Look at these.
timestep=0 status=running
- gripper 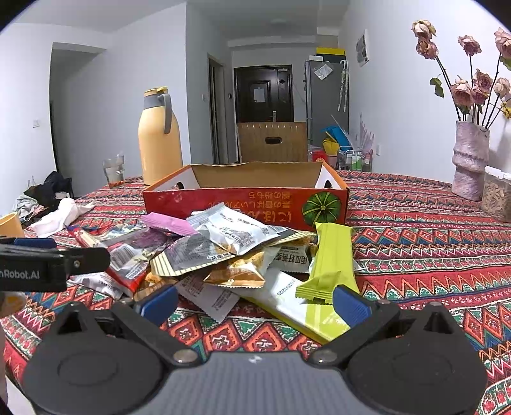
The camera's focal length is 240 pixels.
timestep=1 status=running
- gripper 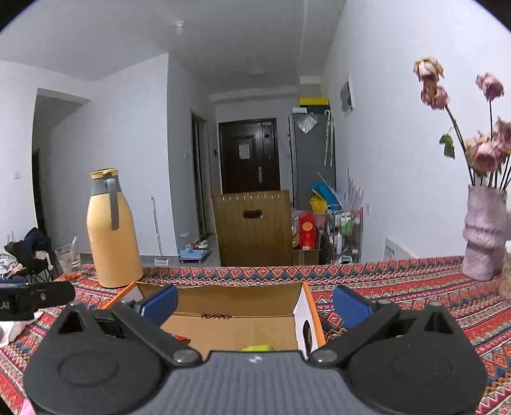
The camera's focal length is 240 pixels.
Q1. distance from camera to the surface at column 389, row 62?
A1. approx. 0.96 m

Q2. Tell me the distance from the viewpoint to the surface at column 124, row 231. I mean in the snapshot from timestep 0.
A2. approx. 0.26 m

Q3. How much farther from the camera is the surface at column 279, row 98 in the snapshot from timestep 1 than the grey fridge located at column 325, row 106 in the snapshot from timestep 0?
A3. 1.54 m

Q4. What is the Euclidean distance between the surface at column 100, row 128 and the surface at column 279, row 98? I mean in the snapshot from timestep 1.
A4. approx. 3.36 m

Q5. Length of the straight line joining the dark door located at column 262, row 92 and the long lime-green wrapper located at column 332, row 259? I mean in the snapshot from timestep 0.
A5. approx. 4.97 m

